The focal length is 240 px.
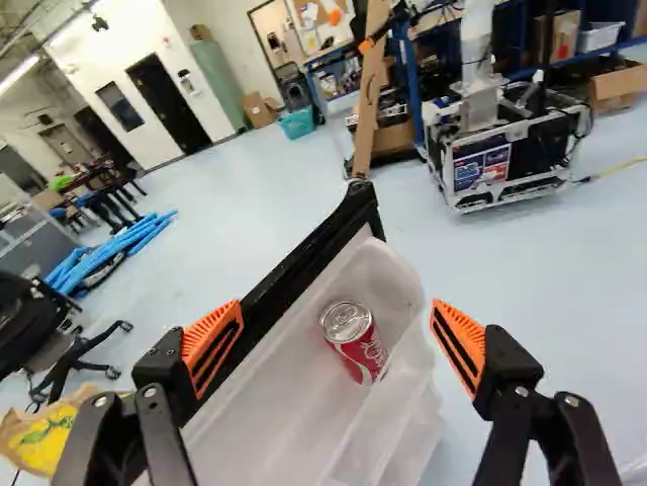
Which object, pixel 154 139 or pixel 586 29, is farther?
pixel 154 139

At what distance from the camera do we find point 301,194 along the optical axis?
2.317m

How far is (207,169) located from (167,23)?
2866 mm

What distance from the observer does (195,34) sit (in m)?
4.748

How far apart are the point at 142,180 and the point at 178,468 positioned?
308.15 inches

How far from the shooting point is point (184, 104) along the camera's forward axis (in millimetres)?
5350

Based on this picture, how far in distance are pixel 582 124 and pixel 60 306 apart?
279.2 cm

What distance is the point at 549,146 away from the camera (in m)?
1.066

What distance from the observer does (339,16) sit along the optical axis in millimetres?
3478

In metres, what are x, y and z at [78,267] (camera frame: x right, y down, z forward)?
(-2.610, 0.147, 2.398)

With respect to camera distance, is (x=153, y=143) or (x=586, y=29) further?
(x=153, y=143)

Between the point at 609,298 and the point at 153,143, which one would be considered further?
the point at 153,143

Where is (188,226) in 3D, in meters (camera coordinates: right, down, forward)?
(-1.653, -0.307, 2.732)

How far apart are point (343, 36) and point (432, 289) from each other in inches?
167.07

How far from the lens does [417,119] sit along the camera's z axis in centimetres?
176.6

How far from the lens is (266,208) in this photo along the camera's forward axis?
7.809 ft

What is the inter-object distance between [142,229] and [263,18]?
5.242 metres

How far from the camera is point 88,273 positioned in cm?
241.5

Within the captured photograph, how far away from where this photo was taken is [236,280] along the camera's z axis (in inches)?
65.01

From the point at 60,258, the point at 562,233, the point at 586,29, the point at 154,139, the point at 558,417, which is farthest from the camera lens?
the point at 154,139

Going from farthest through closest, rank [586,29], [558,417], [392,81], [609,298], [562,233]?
[392,81], [586,29], [562,233], [609,298], [558,417]

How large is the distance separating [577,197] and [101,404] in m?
1.752

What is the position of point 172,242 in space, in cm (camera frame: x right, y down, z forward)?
(-171.5, -11.5, 254.5)
